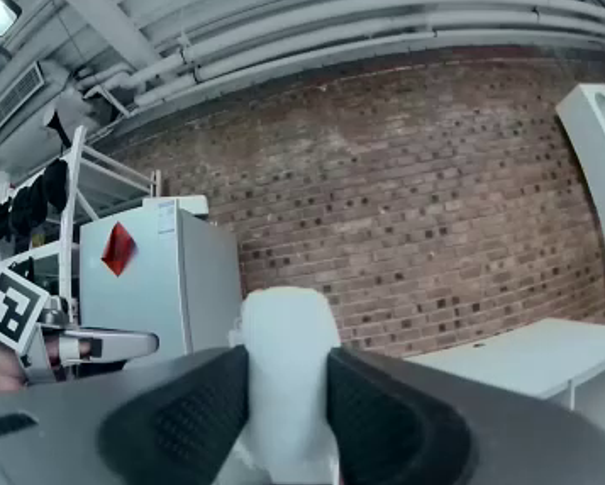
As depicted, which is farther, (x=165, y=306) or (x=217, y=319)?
(x=217, y=319)

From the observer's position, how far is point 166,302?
752 mm

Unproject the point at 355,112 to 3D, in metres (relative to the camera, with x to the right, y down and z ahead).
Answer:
(0.318, -0.768, 1.387)

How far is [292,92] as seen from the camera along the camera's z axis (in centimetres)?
148.0

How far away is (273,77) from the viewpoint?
1523mm

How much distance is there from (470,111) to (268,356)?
1766 mm

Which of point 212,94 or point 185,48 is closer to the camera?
point 185,48

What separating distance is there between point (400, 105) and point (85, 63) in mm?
2271

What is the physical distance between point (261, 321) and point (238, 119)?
1.688 m

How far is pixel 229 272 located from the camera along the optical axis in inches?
46.33

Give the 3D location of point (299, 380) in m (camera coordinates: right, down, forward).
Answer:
(-0.001, 0.058, 0.102)

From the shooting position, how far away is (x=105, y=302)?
0.793m

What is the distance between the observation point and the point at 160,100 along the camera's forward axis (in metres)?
1.434

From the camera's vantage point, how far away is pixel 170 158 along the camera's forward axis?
1.569 meters

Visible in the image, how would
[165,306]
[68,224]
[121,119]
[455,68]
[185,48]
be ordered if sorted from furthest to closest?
[121,119]
[455,68]
[185,48]
[68,224]
[165,306]

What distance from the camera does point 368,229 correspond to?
4.222ft

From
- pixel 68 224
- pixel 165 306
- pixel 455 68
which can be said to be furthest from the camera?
pixel 455 68

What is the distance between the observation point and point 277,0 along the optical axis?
1264 millimetres

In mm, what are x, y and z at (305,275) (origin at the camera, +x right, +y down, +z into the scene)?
(18, 171, 1310)

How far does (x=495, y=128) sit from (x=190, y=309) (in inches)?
71.94

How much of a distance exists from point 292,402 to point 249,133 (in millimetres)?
1607

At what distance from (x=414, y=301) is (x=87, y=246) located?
1487 millimetres

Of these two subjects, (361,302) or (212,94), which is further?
(212,94)
